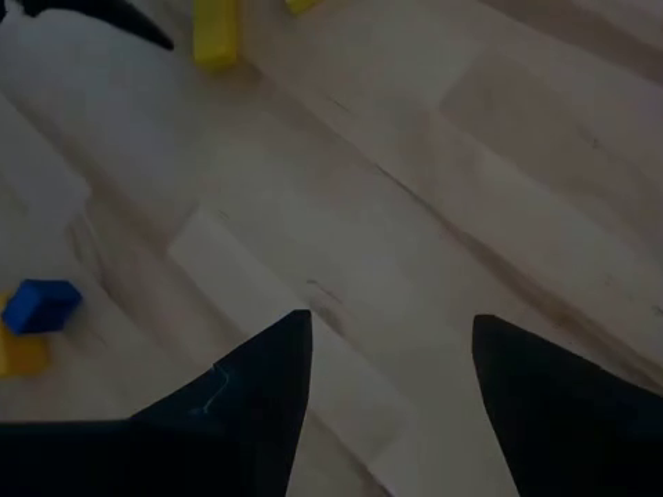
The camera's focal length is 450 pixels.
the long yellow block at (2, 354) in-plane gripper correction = Left 243 mm and down 110 mm.
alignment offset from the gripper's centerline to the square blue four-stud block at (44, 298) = Left 214 mm and down 76 mm.
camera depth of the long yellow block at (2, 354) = 292 mm.
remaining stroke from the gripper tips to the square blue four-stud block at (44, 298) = 166 mm.
